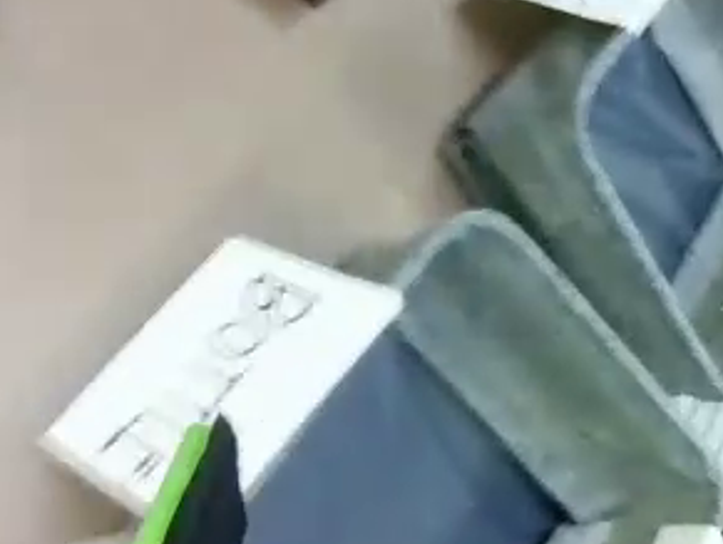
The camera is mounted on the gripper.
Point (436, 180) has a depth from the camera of 51.5 centimeters.
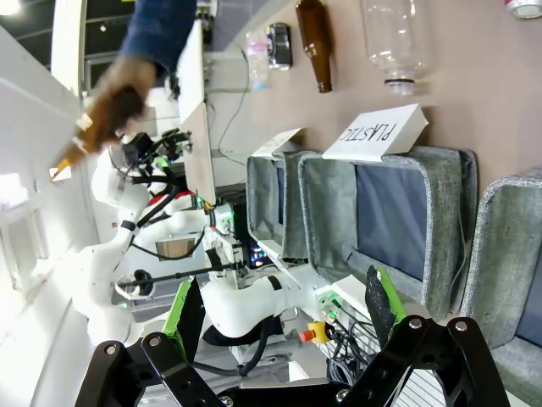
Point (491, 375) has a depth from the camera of 6.6 centimeters.
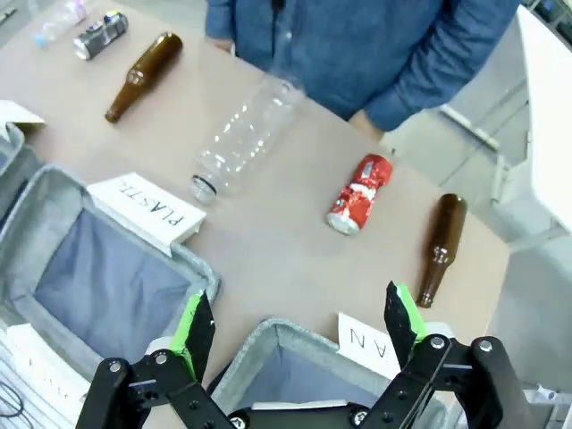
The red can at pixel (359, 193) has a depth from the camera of 45.9 centimeters.
